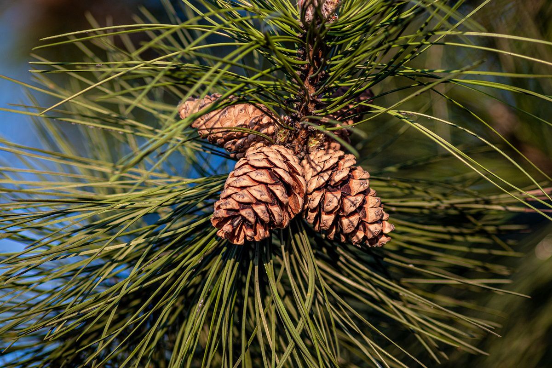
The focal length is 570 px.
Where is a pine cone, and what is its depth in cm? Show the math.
Location: (260, 194)
Endpoints: (225, 238), (292, 152)
Apparent size = sqrt((292 - 225)^2 + (238 - 152)^2) = 109 px
Real size: about 6.1 cm
Depth = focal length * real size / apparent size = 570 * 6.1 / 109 = 31.9 cm
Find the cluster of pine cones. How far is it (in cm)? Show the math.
Location: (288, 177)
Endpoints: (179, 111), (391, 230)
Apparent size = sqrt((391 - 179)^2 + (230 - 111)^2) = 243 px
Real size: about 14.4 cm
Depth = focal length * real size / apparent size = 570 * 14.4 / 243 = 33.8 cm
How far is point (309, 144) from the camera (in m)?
0.360
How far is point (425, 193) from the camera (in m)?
0.425
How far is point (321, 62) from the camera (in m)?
0.337
